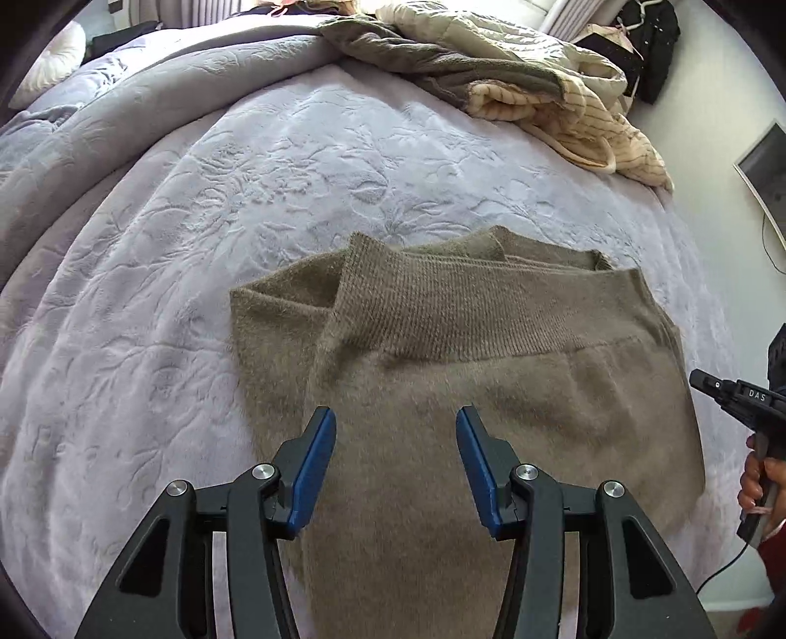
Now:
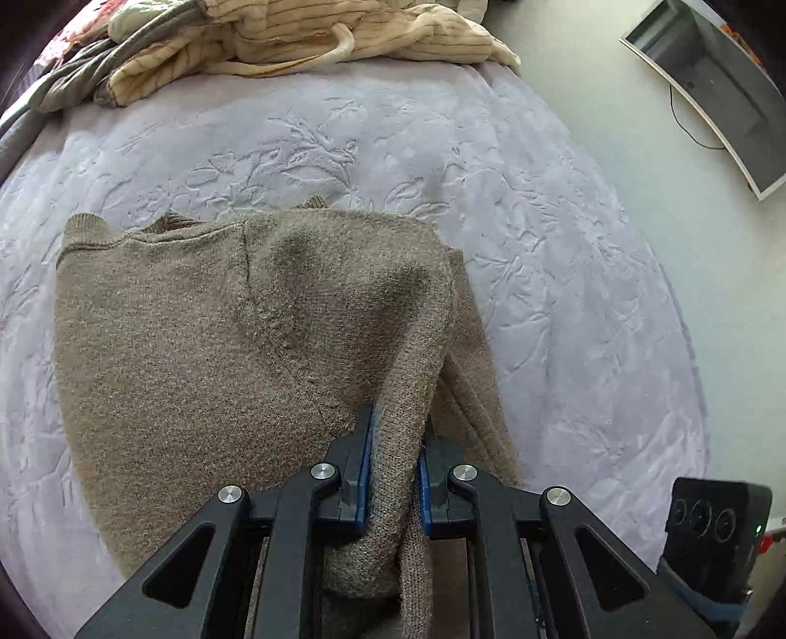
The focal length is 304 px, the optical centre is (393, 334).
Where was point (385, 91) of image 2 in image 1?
[633, 209]
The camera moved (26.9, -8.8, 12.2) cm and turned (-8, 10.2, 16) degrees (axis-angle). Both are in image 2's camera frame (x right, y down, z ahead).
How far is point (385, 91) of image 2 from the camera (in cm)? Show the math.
Match in image 1: (633, 209)
Lens distortion: too large to triangulate
Estimated depth ≈ 25.9 cm
